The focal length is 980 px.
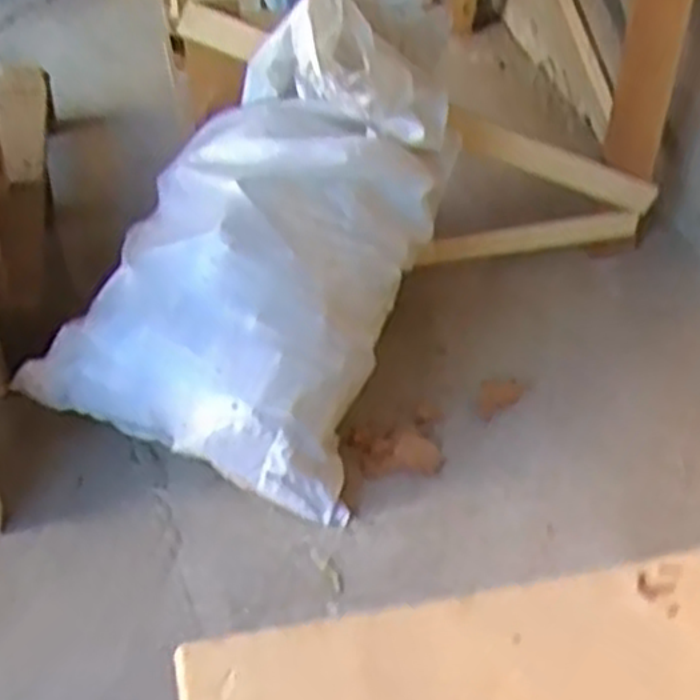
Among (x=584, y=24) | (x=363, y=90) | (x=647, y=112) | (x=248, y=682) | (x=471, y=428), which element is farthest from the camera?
(x=584, y=24)

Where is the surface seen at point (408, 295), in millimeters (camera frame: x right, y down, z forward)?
(109, -101, 1825)

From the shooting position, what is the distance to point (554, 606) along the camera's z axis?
552mm

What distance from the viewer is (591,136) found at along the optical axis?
2.418 meters

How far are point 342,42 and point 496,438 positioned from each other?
0.647m

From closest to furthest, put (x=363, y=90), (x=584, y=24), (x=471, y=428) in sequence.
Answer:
(x=363, y=90) → (x=471, y=428) → (x=584, y=24)

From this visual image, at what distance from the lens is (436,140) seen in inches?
61.51

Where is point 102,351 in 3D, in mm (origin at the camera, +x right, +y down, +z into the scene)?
(-369, 2, 1445)

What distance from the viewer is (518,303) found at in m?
1.885

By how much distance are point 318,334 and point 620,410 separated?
0.543 meters

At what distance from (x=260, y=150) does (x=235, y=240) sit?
170 mm

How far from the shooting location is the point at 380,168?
156.7cm

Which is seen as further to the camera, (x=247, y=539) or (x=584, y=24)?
(x=584, y=24)

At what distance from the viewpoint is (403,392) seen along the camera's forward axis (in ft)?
5.289

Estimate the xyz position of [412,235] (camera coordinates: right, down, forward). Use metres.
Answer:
(0.099, -0.181, 1.554)

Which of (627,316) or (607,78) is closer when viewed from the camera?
(627,316)

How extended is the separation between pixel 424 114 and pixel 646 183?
0.570 meters

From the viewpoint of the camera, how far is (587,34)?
7.056 ft

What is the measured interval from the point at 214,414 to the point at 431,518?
35.0 cm

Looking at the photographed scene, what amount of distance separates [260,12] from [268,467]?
0.824 m

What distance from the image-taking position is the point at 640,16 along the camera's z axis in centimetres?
172.7

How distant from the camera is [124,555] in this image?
4.559 ft

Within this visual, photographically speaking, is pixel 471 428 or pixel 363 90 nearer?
pixel 363 90
